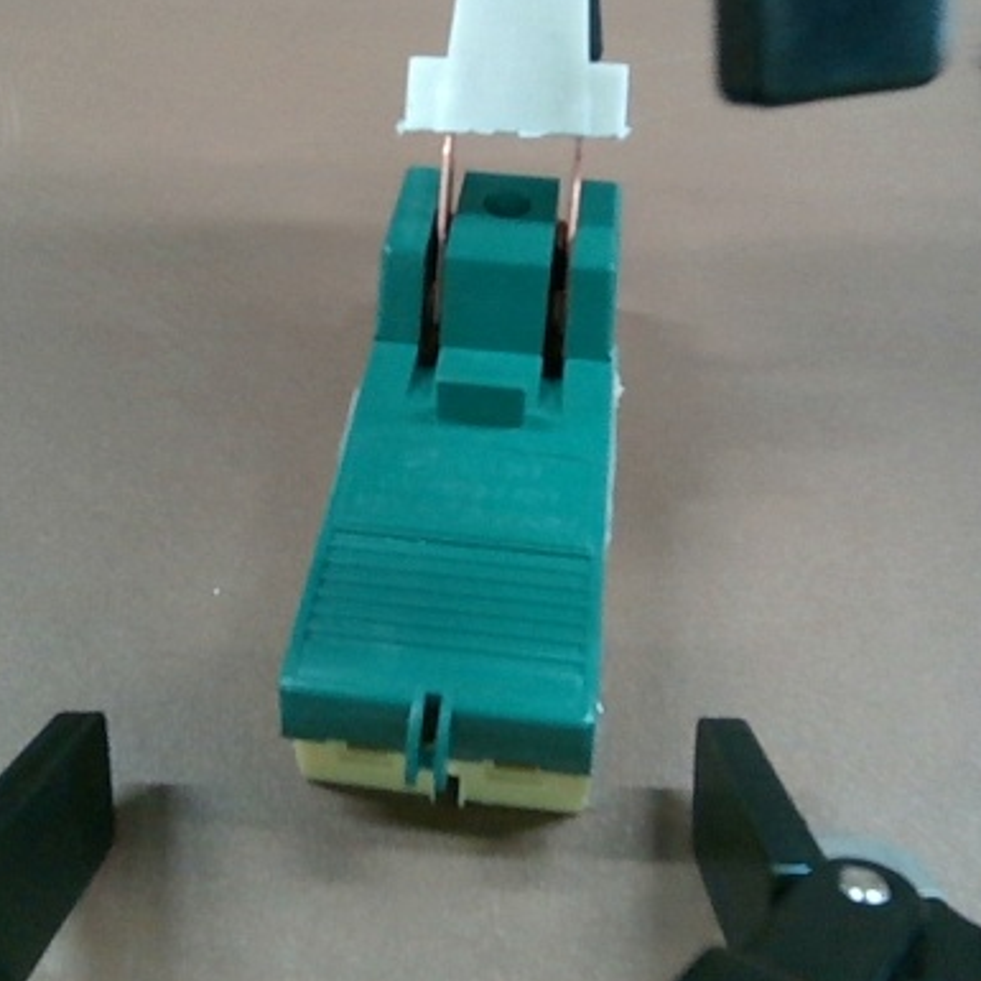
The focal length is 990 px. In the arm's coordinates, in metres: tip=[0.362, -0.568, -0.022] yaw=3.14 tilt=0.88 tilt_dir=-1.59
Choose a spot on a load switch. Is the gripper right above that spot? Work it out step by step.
Load switch: at (459, 518)
Spot straight below the gripper: (404, 776)
Gap right in the picture ≈ 0.010 m
Gap up in the picture ≈ 0.023 m
Picture right, in the arm's axes = (cos(yaw), sin(yaw)) = (cos(3.14), sin(3.14)) = (-1.000, 0.002)
Picture up, in the arm's axes = (-sin(yaw), cos(yaw)) = (-0.002, -1.000)
Move = gap right · picture right + gap up · picture up = 0.010 · (-1.000, 0.002) + 0.023 · (-0.002, -1.000) = (-0.010, -0.023) m
Target = tip + move = (0.362, -0.568) + (-0.010, -0.023) = (0.352, -0.591) m
Length of the move = √((-0.010)² + (-0.023)²) = 0.025 m
Lined up (within 0.02 m)? 0.025 ≥ 0.02, so no
